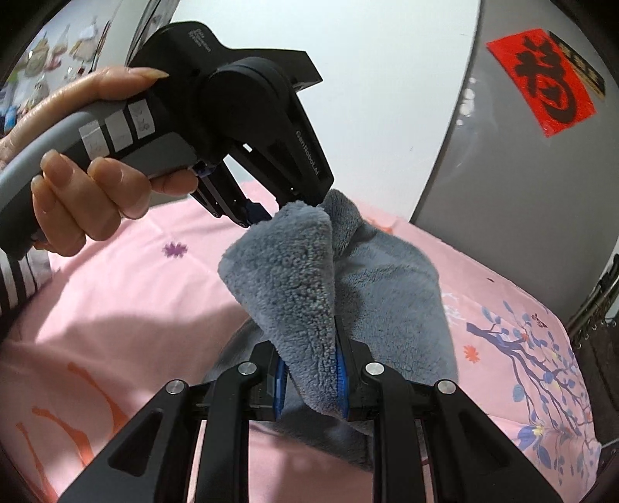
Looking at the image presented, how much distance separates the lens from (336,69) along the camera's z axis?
0.553 metres

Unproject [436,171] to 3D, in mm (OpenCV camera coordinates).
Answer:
(360, -261, 584)

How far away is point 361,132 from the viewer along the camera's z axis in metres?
0.610

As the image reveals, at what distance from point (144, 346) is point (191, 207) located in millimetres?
284

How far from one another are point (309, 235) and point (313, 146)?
4.7 centimetres

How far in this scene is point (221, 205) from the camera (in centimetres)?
16.7

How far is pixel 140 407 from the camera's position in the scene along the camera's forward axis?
0.112 metres

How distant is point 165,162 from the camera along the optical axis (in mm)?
87

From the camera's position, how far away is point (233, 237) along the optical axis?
0.336 metres

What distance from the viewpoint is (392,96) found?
1.718 feet

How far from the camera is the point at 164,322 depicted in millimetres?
184

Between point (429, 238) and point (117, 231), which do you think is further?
point (429, 238)

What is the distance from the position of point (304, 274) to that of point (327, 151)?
0.686 meters

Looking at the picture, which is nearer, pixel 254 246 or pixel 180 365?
pixel 254 246

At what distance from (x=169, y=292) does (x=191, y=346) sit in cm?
7.2

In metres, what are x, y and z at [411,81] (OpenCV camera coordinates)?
(0.277, -0.501, 0.478)

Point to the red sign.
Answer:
(549,81)

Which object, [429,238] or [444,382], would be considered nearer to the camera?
[444,382]
